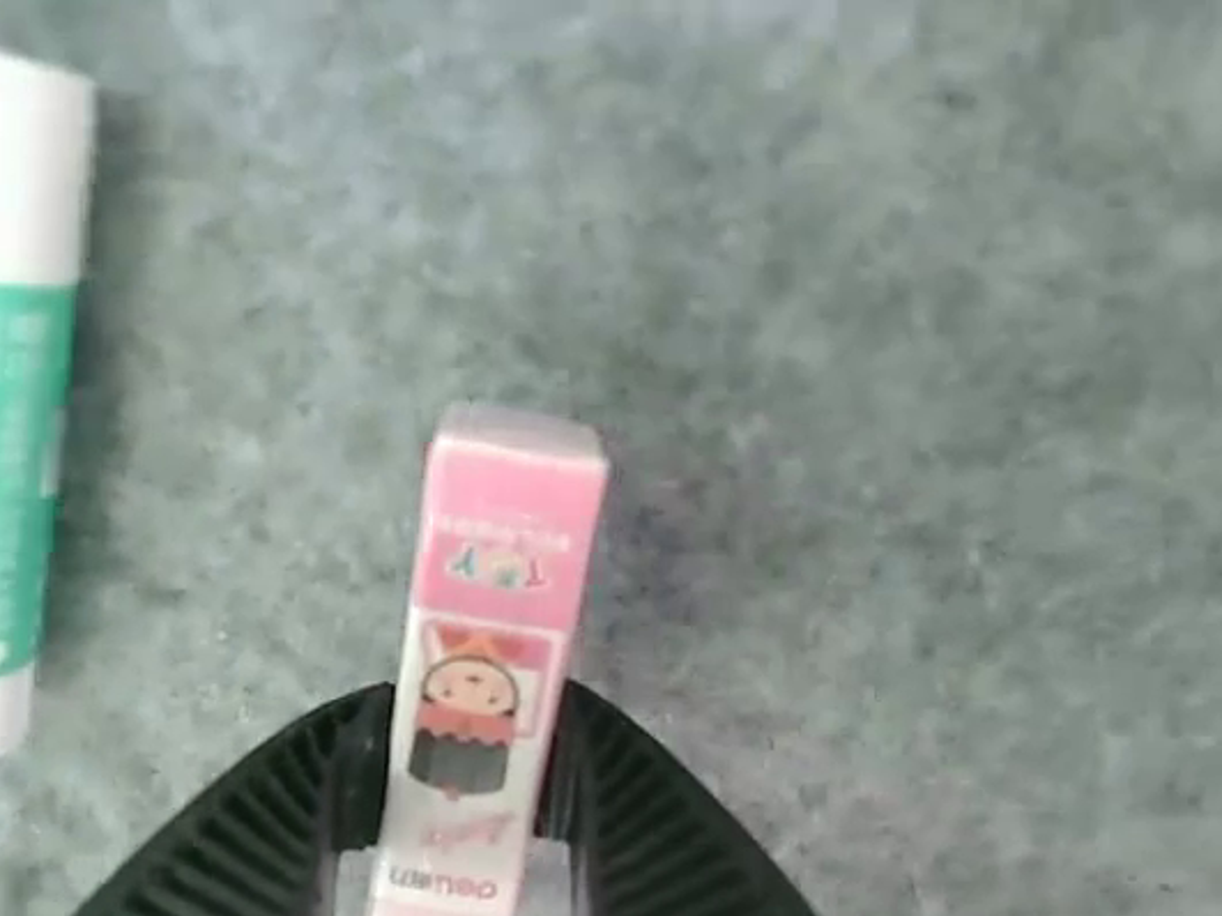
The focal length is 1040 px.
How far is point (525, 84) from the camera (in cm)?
11.9
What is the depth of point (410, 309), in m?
0.127
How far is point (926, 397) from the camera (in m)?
0.130
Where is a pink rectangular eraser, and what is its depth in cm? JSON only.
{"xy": [484, 622], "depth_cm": 10.9}
